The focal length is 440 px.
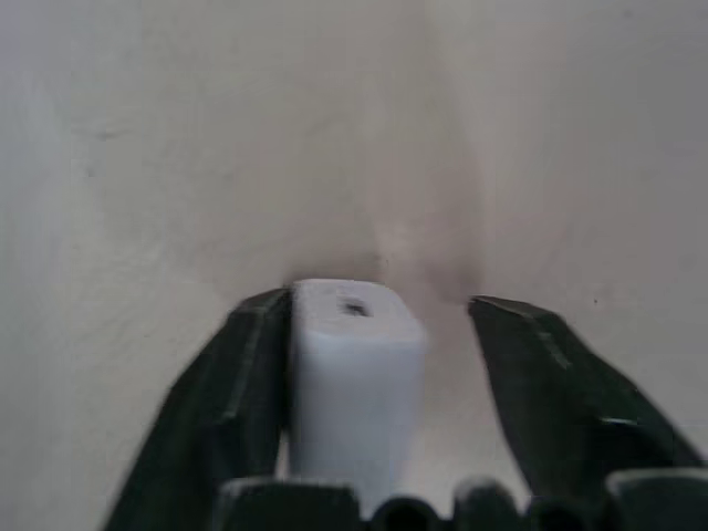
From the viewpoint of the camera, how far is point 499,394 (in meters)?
0.09

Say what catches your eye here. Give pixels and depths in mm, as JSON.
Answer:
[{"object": "white charger", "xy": [354, 377], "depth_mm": 81}]

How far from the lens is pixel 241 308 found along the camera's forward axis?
3.24 inches

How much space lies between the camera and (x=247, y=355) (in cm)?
6.9

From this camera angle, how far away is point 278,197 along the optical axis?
0.10 meters

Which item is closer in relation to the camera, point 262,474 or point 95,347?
point 262,474

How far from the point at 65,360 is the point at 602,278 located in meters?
0.14

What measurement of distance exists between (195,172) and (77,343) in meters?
0.05

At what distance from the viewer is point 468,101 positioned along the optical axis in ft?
0.33

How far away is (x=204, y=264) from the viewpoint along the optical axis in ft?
0.34

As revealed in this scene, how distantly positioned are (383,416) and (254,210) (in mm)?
53

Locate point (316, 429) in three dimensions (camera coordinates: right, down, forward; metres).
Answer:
(-0.006, 0.031, 0.083)

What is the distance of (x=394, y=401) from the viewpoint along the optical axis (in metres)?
0.08

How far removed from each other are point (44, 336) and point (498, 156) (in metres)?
0.12

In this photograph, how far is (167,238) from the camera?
3.97 inches

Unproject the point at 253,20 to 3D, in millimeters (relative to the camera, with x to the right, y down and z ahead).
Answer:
(-20, -53, 93)

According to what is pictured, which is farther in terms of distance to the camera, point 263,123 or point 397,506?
point 263,123

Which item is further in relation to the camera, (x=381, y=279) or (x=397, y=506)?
(x=381, y=279)
